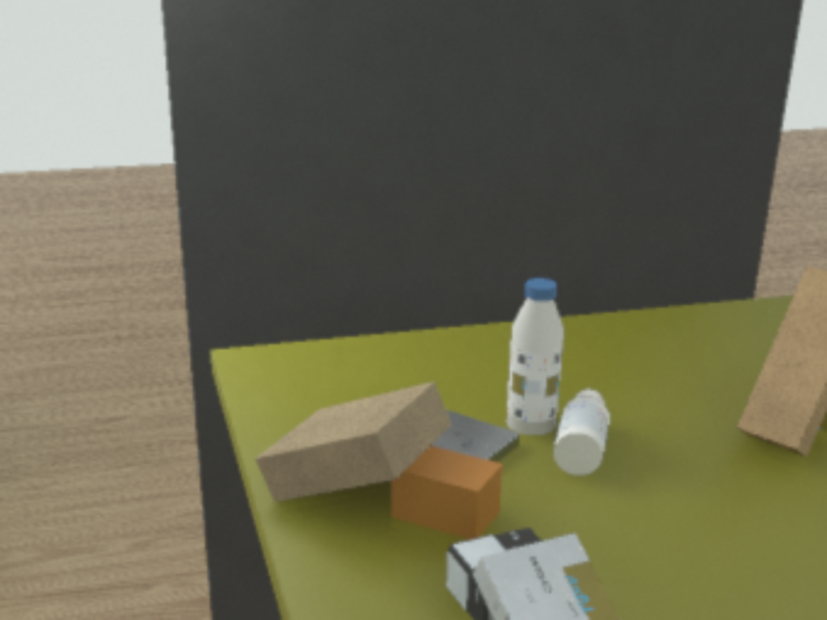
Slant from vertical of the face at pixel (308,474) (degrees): 0°
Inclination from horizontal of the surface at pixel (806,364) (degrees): 55°
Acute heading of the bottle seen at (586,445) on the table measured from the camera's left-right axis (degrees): 77°
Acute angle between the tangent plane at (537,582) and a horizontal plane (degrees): 25°
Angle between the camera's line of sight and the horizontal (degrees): 22°
